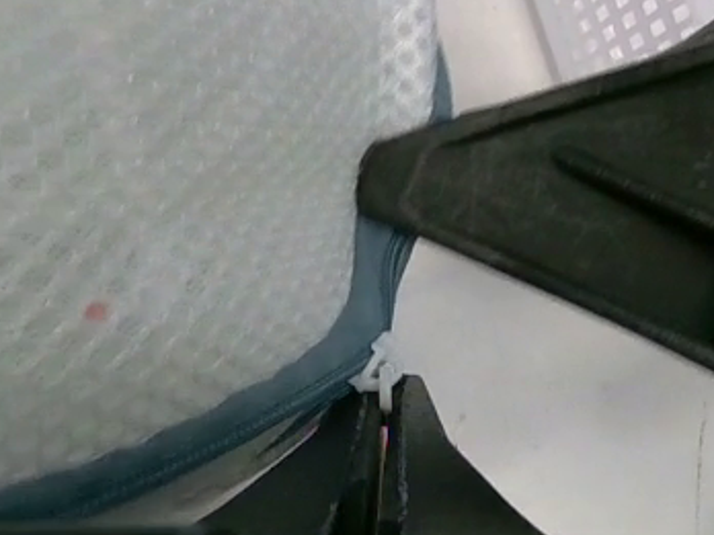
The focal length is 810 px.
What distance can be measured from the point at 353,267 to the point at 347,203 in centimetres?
1.1

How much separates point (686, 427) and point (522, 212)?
1.079 feet

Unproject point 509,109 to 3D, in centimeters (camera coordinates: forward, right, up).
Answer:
(14.2, 2.7, 2.8)

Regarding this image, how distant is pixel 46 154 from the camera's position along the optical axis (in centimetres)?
9.3

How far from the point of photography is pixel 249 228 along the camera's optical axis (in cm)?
11.4

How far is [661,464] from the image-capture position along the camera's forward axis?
39.9cm

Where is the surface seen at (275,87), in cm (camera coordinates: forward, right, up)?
(11.4, -1.1, 2.5)

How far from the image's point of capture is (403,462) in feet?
0.317

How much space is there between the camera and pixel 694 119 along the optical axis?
0.142 m

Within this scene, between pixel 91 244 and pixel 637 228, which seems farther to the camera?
pixel 637 228

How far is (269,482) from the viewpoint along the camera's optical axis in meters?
0.092

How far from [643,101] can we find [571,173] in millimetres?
18

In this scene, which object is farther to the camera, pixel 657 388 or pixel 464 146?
pixel 657 388

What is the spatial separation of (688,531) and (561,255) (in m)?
0.319

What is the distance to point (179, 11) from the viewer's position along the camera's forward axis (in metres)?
0.102

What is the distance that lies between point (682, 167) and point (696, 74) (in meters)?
0.017

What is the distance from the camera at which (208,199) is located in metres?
0.108

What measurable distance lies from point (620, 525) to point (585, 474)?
0.033 meters

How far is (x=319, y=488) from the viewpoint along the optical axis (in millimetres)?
90

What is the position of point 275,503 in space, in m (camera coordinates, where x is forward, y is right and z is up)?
(0.086, -0.009, -0.025)

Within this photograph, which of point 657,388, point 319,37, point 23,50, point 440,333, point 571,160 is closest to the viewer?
point 23,50

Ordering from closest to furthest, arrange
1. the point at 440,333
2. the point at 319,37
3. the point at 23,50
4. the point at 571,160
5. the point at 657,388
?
the point at 23,50 → the point at 319,37 → the point at 571,160 → the point at 440,333 → the point at 657,388

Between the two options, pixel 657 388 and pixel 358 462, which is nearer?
pixel 358 462
